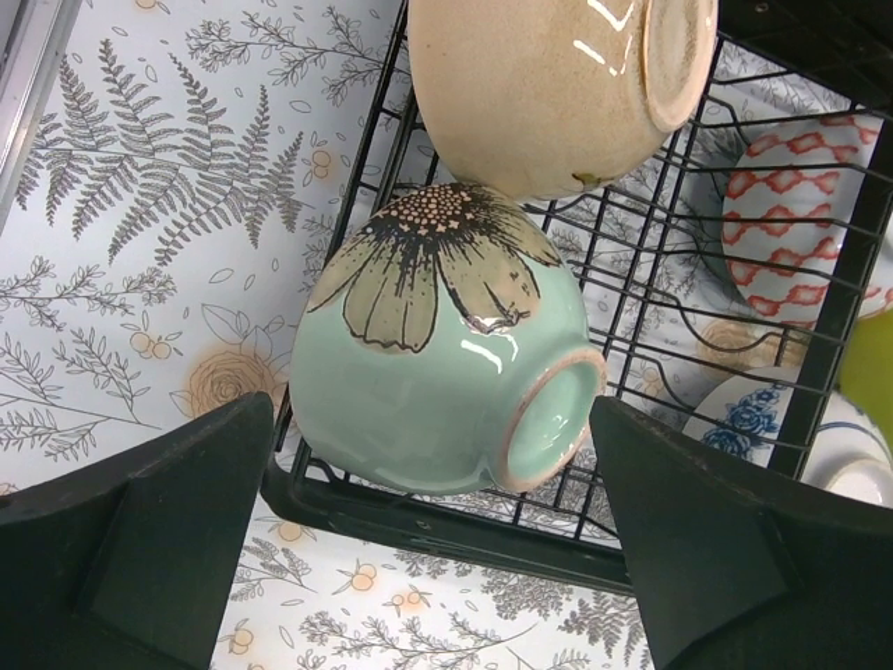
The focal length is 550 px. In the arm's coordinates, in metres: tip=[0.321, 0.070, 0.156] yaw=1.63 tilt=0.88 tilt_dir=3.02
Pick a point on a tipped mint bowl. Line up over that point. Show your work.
Tipped mint bowl: at (433, 370)
Going straight down, the gripper lands at: (424, 402)
Gap right in the image: about 0.003 m
Gap up in the image: about 0.009 m
Image right, in the arm's axes = (cos(yaw), sin(yaw)) = (cos(1.63), sin(1.63)) = (-0.059, 0.998)
Image up, in the arm's axes = (-sin(yaw), cos(yaw)) = (-0.998, -0.059)
Move = gap right * image right + gap up * image up = 0.003 * (-0.059, 0.998) + 0.009 * (-0.998, -0.059) = (-0.009, 0.002) m
New position = tip + move = (0.321, 0.070) + (-0.009, 0.002) = (0.312, 0.072) m
Distance to move = sqrt((-0.009)^2 + 0.002^2) = 0.009 m
Lined up to begin with (within 0.02 m)? 0.009 < 0.02, so yes
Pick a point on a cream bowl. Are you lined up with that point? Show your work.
Cream bowl: at (558, 83)
Going straight down, the gripper lands at: (424, 402)
Gap right in the image: about 0.038 m
Gap up in the image: about 0.092 m
Image right, in the arm's axes = (cos(yaw), sin(yaw)) = (cos(1.63), sin(1.63)) = (-0.059, 0.998)
Image up, in the arm's axes = (-sin(yaw), cos(yaw)) = (-0.998, -0.059)
Move = gap right * image right + gap up * image up = 0.038 * (-0.059, 0.998) + 0.092 * (-0.998, -0.059) = (-0.094, 0.032) m
New position = tip + move = (0.321, 0.070) + (-0.094, 0.032) = (0.227, 0.102) m
Distance to move = sqrt((-0.094)^2 + 0.032^2) = 0.099 m
Lined up (within 0.02 m)? 0.099 >= 0.02, so no
